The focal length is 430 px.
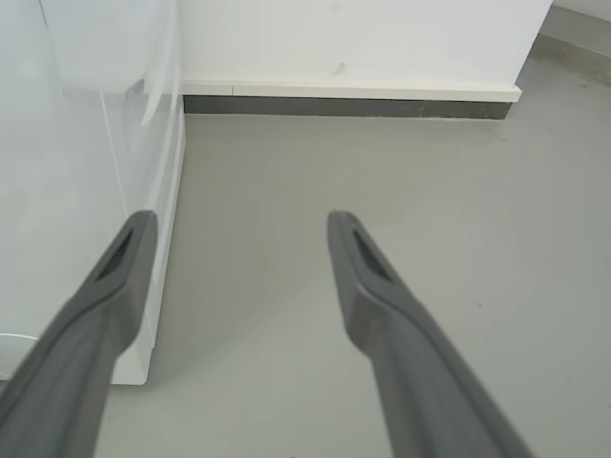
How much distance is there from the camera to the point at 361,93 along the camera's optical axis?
2.952 feet

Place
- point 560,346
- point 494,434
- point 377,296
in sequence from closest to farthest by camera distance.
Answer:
point 494,434
point 377,296
point 560,346

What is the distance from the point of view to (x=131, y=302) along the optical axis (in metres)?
0.08

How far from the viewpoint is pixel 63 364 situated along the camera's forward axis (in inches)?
2.62

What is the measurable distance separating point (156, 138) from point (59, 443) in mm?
469

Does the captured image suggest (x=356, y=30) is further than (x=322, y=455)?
Yes

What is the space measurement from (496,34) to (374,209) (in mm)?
433

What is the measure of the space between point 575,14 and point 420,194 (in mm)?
985

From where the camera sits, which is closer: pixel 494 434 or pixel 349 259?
pixel 494 434

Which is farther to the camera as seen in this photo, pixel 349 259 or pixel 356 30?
pixel 356 30

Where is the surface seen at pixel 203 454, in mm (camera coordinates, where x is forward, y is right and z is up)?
(457, -108, -239)

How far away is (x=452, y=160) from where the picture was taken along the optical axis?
88.3cm

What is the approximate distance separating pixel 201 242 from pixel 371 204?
11.85 inches

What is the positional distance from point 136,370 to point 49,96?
0.33 meters

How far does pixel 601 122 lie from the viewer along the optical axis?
3.439 feet

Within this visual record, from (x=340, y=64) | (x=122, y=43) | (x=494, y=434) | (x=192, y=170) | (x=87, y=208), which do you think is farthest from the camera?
(x=340, y=64)

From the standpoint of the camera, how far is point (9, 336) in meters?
0.37

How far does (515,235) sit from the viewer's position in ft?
2.48

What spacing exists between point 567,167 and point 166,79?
0.79 meters

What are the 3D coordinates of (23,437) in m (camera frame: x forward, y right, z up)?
(0.057, -0.040, -0.030)

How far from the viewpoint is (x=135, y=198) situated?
0.37 metres

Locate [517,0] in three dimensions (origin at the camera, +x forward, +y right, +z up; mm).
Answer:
(816, 385, 419)

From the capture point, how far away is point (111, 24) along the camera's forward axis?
0.28 m
